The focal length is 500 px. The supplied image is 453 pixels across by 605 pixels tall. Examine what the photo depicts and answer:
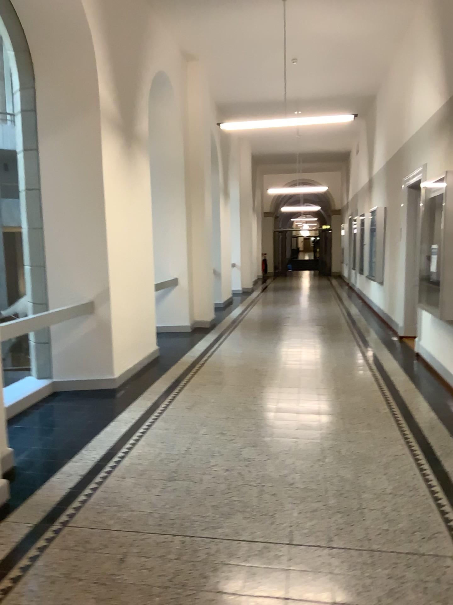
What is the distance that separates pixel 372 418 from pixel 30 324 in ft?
9.86

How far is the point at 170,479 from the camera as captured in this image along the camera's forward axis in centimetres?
327

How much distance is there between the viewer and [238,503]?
9.68 ft

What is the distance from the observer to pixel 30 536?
2664 mm

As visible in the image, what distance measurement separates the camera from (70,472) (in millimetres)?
3408

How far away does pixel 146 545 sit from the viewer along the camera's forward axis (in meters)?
2.56

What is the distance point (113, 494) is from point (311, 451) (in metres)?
1.44

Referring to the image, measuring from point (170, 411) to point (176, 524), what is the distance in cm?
187

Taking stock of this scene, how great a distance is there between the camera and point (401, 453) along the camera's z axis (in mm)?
3605

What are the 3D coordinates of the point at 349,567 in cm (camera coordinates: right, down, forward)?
(57, 125, 237)

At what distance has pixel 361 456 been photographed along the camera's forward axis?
11.7ft

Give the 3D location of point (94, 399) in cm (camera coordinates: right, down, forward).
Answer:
(-130, 97, 494)

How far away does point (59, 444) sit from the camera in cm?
387

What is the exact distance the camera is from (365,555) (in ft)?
8.05

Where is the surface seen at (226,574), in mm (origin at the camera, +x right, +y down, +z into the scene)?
(-4, 1266, 2336)
